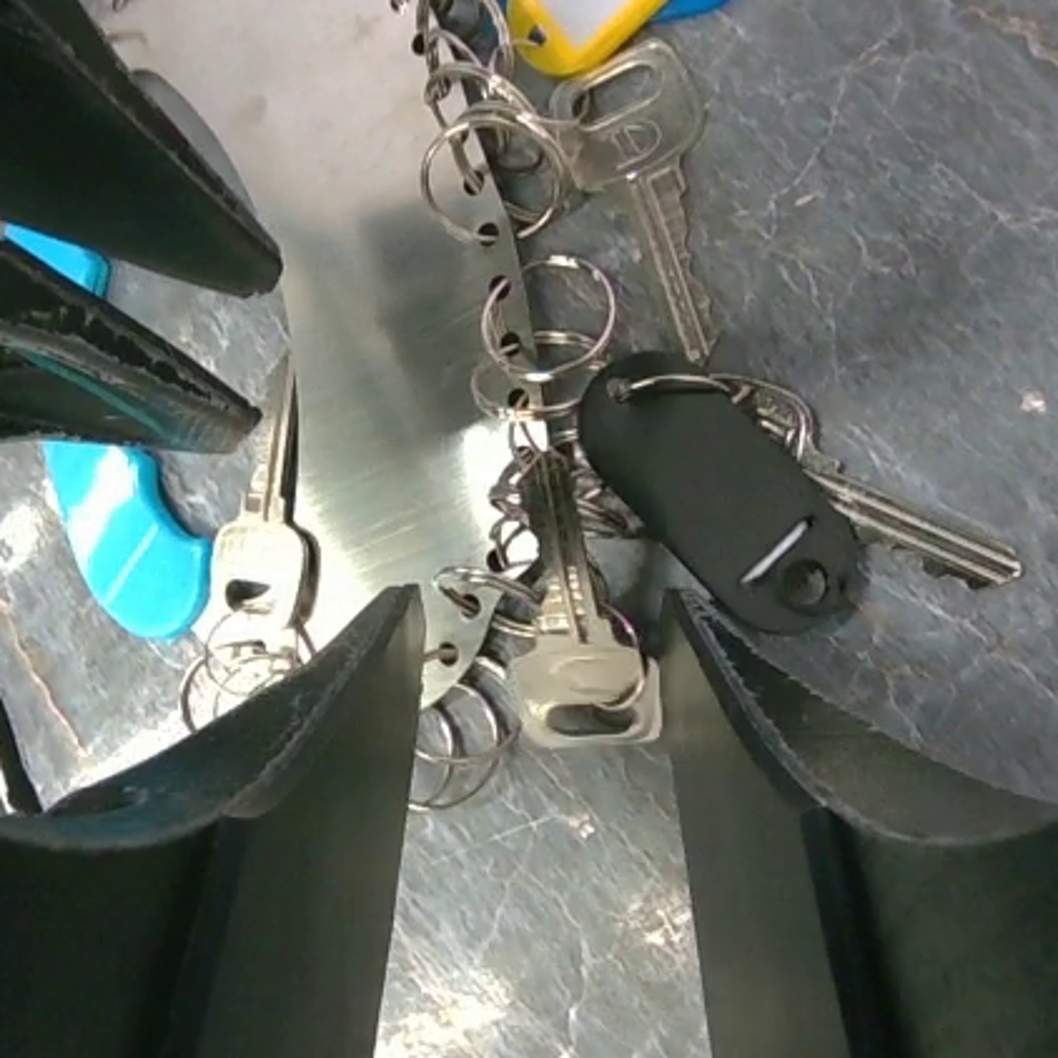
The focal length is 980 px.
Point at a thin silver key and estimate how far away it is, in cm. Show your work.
Location: (628, 149)
Endpoints: (614, 61), (701, 365)
Size in pixels = sqrt((701 - 614)^2 + (365 - 61)^2) = 316 px
True size: about 5.3 cm
Depth = focal length * true size / size in pixels = 980 * 5.3 / 316 = 16.4 cm
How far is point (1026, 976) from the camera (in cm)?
4.3
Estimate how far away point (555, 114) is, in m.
0.166
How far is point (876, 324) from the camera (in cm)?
14.3
